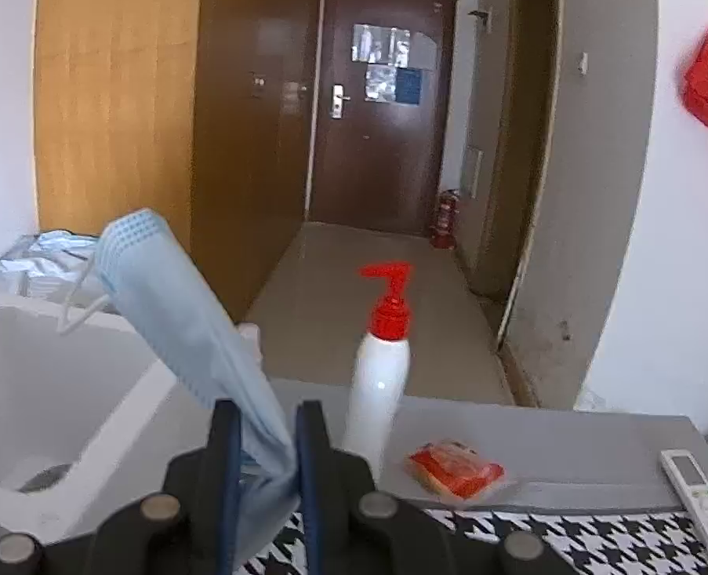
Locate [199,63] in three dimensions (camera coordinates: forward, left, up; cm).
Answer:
(122.3, 42.1, 64.8)

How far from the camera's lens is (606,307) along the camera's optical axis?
4.263 feet

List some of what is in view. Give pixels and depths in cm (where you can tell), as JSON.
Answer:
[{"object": "red packet", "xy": [455, 467], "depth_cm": 40.0}, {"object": "houndstooth tablecloth", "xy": [580, 541], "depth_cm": 34.9}, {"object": "white remote", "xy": [702, 510]}, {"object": "light blue face mask", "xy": [188, 329], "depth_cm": 11.8}]

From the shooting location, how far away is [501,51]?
8.620 ft

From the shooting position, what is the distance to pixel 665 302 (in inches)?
49.23

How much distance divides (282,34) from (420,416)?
2.277 m

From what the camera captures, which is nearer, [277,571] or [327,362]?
[277,571]

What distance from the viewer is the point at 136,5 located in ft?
3.687

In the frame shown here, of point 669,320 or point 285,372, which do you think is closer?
point 669,320

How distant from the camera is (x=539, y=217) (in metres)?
1.960

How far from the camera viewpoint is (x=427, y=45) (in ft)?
11.112

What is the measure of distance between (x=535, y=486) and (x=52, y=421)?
428 millimetres

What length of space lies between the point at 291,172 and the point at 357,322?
1.150 m

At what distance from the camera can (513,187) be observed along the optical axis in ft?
8.747

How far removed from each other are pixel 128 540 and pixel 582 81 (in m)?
1.884

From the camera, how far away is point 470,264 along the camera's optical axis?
3.091 meters

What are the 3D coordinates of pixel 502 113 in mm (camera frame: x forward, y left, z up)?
(2578, -896, 992)

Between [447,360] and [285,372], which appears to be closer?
[285,372]
